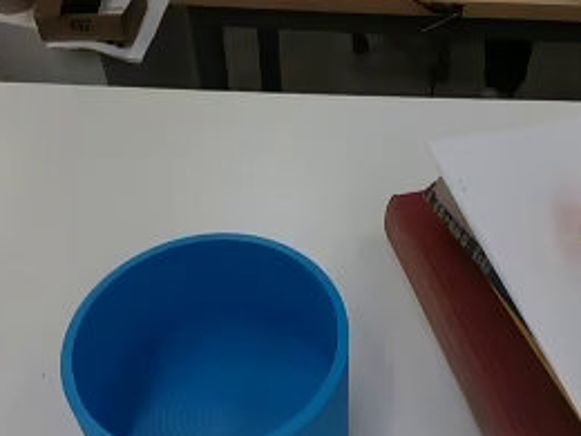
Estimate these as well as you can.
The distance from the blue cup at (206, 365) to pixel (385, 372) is 12.9 cm.
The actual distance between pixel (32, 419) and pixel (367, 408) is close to 23.3 cm.
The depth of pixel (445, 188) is 51.8 cm.
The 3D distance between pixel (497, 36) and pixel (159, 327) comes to 93.2 cm.
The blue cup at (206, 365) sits 49.4 cm from the camera.
